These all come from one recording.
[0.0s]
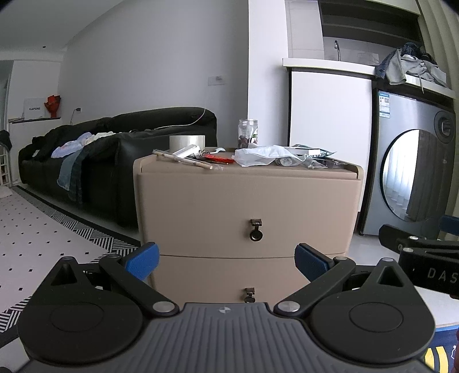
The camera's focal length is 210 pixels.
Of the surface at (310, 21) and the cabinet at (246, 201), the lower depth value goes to the cabinet at (246, 201).
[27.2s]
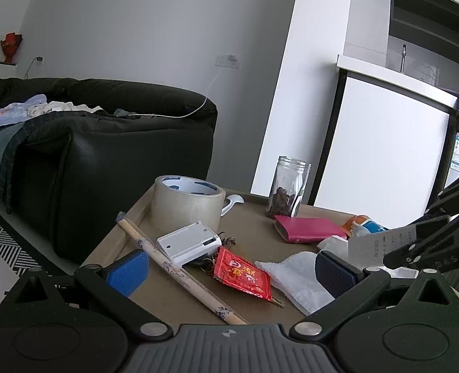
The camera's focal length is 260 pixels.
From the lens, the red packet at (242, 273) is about 9 inches away.
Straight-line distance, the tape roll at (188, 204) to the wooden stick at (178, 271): 4 inches.
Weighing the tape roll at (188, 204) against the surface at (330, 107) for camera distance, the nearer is the tape roll at (188, 204).
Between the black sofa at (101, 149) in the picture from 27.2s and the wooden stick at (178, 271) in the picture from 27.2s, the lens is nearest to the wooden stick.
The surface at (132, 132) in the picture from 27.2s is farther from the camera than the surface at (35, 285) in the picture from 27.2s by 31 inches.
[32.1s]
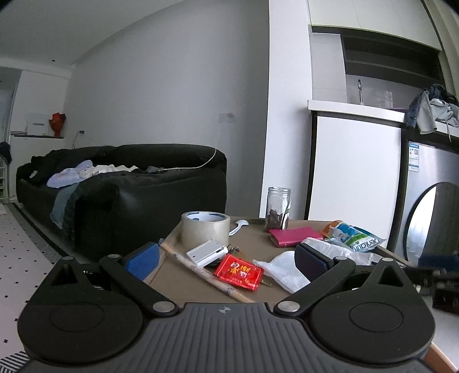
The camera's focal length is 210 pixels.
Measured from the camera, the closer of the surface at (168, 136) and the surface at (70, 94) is the surface at (168, 136).
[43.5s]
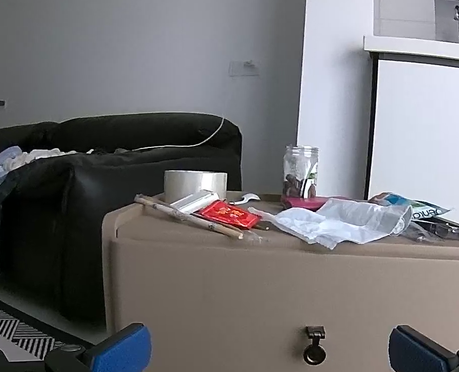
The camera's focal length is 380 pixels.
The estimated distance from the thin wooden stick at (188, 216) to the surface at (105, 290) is 5 inches.
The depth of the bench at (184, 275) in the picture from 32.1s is 11 inches.
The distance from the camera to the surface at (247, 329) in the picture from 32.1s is 2 inches.
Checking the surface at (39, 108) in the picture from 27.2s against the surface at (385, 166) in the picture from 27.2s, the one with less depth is the surface at (385, 166) in the picture from 27.2s.
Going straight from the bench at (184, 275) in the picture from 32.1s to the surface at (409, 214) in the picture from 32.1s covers 41 inches.
